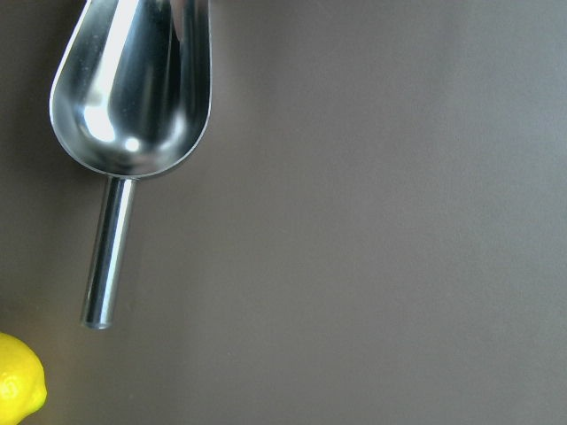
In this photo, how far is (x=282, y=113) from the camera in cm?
30.3

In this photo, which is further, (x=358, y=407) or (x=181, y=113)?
(x=358, y=407)

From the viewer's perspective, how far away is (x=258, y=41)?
297 millimetres

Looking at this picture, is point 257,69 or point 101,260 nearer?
point 101,260

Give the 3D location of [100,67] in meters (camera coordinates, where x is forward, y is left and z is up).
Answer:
(0.271, 0.122, 0.095)

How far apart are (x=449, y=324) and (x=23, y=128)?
355 mm

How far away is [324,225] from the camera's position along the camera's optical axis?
12.36 inches

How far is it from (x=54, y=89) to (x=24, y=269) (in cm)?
14.0

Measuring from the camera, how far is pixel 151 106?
0.934ft

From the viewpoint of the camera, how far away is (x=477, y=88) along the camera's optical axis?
0.309 meters

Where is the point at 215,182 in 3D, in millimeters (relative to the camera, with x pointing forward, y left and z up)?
(306, 52, 21)

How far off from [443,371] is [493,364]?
0.136 ft

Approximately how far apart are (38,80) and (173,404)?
0.263 meters

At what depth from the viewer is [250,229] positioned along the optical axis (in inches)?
12.26

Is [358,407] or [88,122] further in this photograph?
[358,407]

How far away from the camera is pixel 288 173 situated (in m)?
0.308

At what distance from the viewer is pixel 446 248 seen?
0.321 meters
